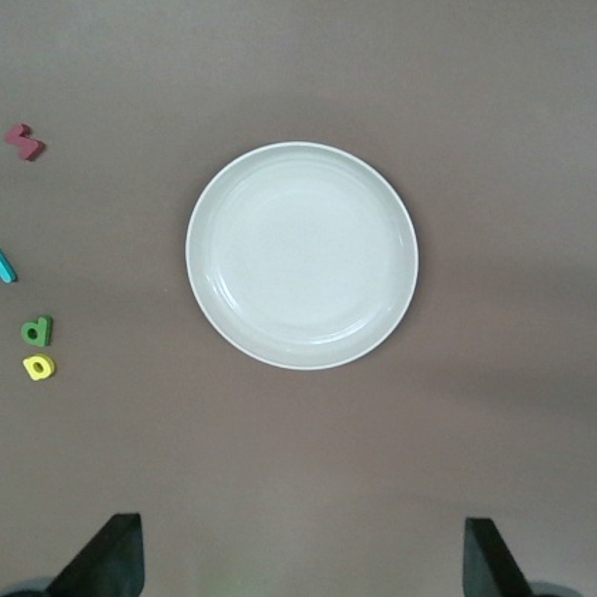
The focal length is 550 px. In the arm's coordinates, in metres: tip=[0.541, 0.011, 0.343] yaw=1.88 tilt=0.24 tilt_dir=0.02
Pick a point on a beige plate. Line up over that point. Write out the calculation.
Beige plate: at (302, 253)
Where the gripper would land: (354, 266)
Error right in the image ≈ -0.046 m
Error up in the image ≈ 0.010 m
Image right, in the arm's axes = (cos(yaw), sin(yaw)) = (cos(1.88), sin(1.88)) = (-0.304, 0.953)
Image up, in the arm's axes = (-sin(yaw), cos(yaw)) = (-0.953, -0.304)
Move = error right · image right + error up · image up = -0.046 · (-0.304, 0.953) + 0.010 · (-0.953, -0.304) = (0.004, -0.047) m
New position = tip + move = (0.541, 0.011) + (0.004, -0.047) = (0.545, -0.036) m
Distance to move = √(0.004² + (-0.047)²) = 0.047 m
Lined up before the move (within 0.02 m)? 0.047 ≥ 0.02, so no
